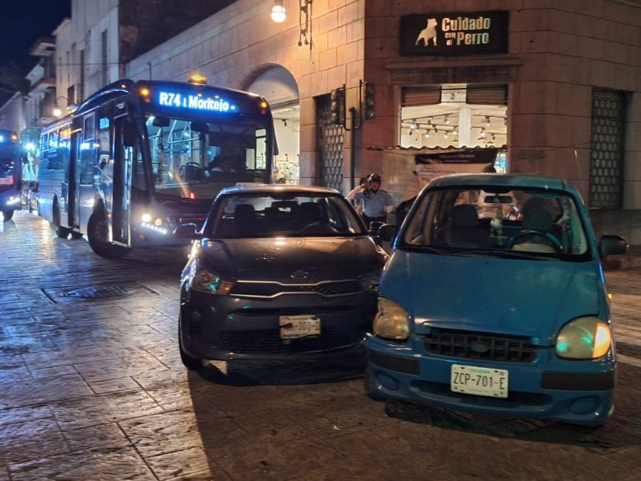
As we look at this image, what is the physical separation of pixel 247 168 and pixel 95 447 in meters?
8.47

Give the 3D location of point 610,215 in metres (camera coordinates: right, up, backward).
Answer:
(6.97, 0.59, -15.42)

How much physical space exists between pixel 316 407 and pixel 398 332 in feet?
3.39

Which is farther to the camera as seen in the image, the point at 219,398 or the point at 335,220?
the point at 335,220

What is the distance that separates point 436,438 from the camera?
4.25m

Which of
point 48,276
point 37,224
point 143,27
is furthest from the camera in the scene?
point 143,27

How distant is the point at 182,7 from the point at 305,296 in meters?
30.4

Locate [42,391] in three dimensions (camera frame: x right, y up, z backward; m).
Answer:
(-2.21, -1.20, -5.27)

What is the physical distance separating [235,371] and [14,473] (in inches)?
88.9

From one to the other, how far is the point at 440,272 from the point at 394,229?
1.65m

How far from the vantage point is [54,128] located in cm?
1798

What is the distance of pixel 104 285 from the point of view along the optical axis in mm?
10320

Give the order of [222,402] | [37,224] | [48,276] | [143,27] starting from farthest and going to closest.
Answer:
1. [143,27]
2. [37,224]
3. [48,276]
4. [222,402]

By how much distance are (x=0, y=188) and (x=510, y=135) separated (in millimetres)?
17977

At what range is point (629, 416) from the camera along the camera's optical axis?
465 centimetres

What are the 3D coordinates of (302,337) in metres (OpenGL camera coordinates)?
(-0.14, -0.78, -5.19)

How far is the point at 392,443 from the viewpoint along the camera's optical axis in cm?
419

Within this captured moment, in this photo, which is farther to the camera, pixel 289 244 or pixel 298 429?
pixel 289 244

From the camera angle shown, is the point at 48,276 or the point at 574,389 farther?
the point at 48,276

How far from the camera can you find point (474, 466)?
383 cm

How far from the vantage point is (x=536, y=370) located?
3.85 meters

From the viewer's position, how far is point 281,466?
3.85m

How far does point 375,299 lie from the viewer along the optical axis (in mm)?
5437
